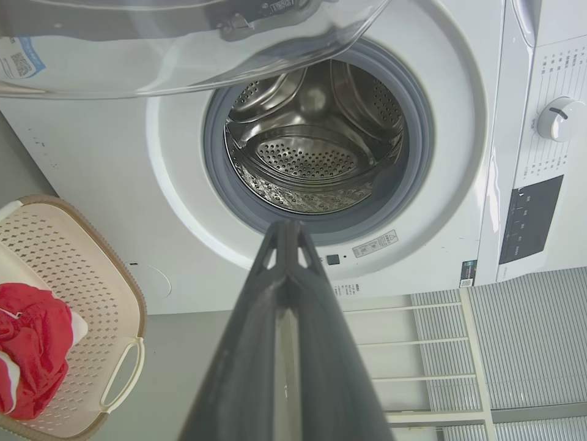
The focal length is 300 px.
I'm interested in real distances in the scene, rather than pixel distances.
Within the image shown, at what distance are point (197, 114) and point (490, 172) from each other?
44.2cm

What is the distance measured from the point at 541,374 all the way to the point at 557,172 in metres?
1.91

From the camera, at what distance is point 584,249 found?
1.799ft

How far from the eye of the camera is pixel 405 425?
1687 millimetres

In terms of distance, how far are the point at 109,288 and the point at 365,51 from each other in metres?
0.55

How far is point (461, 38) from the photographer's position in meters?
0.35

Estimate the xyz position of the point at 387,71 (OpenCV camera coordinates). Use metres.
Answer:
(0.124, -0.196, 0.388)

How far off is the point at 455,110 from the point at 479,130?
0.04 meters

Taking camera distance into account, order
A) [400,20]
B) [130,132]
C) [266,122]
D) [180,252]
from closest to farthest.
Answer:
1. [400,20]
2. [130,132]
3. [180,252]
4. [266,122]

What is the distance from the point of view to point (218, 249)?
56.9 cm

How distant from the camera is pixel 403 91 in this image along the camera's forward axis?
0.40 meters

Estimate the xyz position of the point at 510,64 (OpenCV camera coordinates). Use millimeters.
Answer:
(269, -193, 357)

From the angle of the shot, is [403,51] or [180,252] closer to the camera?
[403,51]

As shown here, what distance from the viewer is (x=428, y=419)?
163.8 cm

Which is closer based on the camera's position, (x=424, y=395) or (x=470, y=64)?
(x=470, y=64)

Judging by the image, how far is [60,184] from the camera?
20.19 inches

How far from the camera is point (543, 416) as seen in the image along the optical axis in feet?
5.38

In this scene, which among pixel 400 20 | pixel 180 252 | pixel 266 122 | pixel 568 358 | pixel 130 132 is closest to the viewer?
pixel 400 20

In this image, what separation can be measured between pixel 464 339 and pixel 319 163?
60.57 inches

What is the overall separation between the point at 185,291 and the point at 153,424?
36.3 cm

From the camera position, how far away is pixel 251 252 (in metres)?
0.58

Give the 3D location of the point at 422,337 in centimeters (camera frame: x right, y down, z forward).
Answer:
(75.9, 68.8, 177.6)

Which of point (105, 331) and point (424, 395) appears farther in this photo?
point (424, 395)
